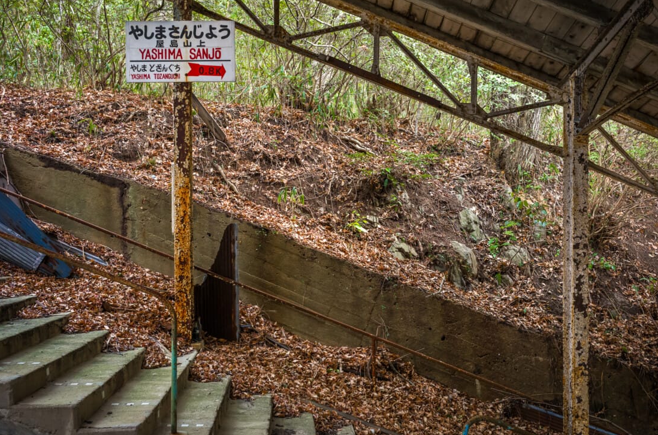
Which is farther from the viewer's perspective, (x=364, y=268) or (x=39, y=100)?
(x=39, y=100)

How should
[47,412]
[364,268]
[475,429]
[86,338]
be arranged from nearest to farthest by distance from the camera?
[47,412] < [86,338] < [475,429] < [364,268]

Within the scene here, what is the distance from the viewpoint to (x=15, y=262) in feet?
18.7

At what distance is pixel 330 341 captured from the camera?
22.5 ft

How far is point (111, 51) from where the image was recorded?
10200mm

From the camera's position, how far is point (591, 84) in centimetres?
621

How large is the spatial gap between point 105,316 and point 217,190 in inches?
119

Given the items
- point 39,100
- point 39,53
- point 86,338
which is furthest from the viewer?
point 39,53

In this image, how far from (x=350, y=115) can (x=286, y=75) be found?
1.59 metres

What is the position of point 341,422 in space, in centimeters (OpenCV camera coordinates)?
(13, 209, 504)

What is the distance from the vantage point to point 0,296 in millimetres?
4818

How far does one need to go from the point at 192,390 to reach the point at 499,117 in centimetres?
837

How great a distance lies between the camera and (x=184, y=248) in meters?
5.11

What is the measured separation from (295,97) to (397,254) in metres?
4.30

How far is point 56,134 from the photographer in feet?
26.4

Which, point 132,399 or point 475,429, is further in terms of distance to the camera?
point 475,429

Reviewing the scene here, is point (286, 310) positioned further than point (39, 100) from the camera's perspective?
No

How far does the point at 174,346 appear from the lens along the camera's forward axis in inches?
138

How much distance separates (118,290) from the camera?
5816 millimetres

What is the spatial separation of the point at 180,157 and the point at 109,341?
1.94 metres

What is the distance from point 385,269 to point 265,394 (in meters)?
2.81

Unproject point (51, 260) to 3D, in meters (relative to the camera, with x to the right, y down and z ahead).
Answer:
(-3.28, 0.51, 5.83)

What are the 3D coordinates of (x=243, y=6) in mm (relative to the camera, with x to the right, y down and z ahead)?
(-1082, -2651, 6206)
